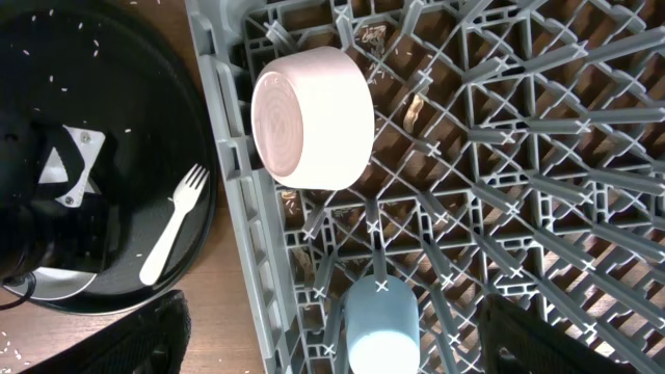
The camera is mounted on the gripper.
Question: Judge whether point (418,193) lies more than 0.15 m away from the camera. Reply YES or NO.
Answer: YES

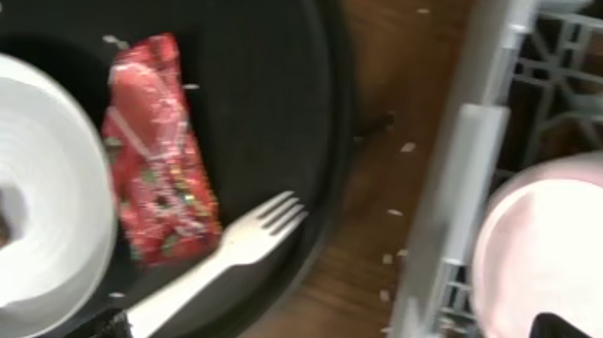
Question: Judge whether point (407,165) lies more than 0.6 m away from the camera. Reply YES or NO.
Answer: NO

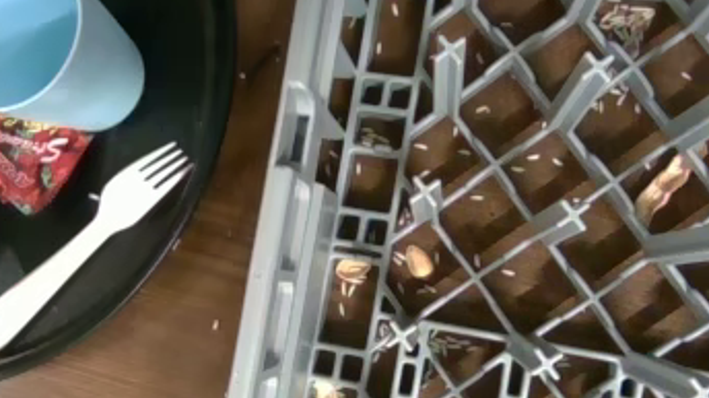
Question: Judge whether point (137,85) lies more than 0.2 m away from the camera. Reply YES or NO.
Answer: YES

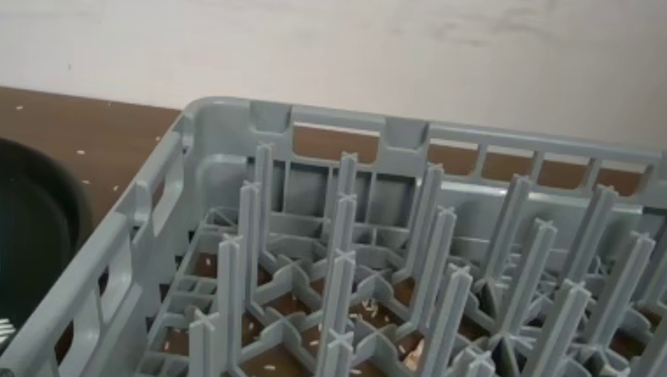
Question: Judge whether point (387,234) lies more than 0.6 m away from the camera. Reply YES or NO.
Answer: NO

